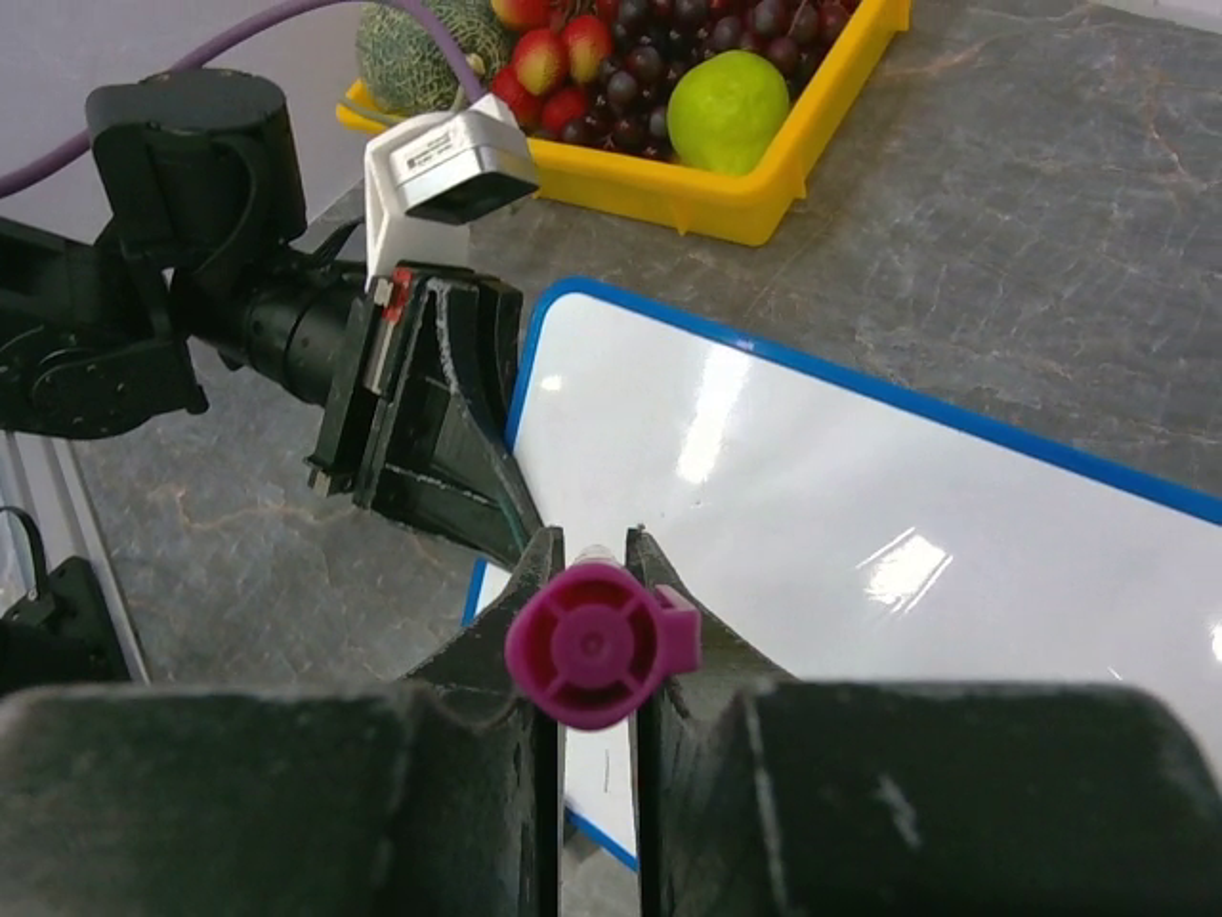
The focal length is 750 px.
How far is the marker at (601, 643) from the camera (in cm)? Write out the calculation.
Actual size ≈ 1.6 cm
Endpoints: (545, 587), (652, 694)
Apparent size = sqrt((652 - 545)^2 + (694 - 587)^2) = 151 px
Distance from the camera = focal length * actual size / apparent size = 750 * 1.6 / 151 = 7.9 cm
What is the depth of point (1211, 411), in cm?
32.4
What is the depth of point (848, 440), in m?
0.228
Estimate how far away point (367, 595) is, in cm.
43.0
